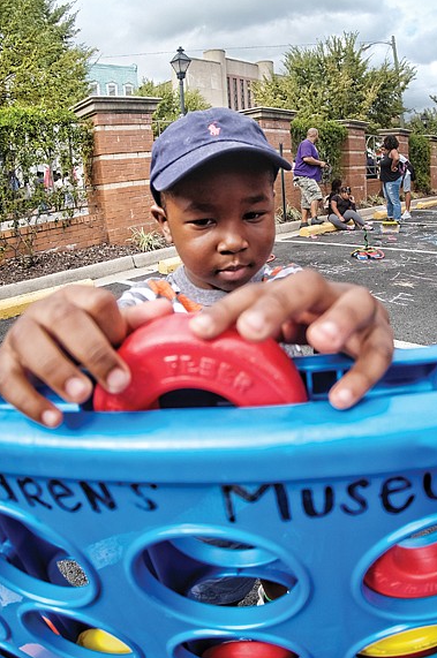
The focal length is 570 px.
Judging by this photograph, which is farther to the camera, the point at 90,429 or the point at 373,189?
the point at 373,189

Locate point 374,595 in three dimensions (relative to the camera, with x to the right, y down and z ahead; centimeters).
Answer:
(20, 34, 71)

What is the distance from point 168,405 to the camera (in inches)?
36.1

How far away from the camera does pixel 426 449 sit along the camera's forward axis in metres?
0.58

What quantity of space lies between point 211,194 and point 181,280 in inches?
11.3

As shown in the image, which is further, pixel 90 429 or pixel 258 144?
pixel 258 144

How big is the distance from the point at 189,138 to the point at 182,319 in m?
0.84

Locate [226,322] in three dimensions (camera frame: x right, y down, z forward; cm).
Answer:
(1, -1, 64)

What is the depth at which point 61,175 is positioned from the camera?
8.60 meters

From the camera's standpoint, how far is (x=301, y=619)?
27.8 inches

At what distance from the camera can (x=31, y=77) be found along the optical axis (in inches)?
622

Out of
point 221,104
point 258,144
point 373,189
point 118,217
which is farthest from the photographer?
point 221,104

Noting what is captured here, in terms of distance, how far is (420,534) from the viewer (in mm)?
2115

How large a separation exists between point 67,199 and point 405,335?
609 cm

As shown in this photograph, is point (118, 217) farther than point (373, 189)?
No

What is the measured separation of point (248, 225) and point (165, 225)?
0.34 metres

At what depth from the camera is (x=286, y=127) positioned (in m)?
13.3

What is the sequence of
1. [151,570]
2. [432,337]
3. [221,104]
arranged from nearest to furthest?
[151,570], [432,337], [221,104]

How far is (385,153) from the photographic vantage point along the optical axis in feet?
37.4

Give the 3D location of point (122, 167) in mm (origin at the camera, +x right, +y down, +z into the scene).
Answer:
(-1567, -2642, 9288)

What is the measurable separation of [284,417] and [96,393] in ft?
0.79

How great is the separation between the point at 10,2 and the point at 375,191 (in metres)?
13.6

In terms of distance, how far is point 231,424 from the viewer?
1.93ft
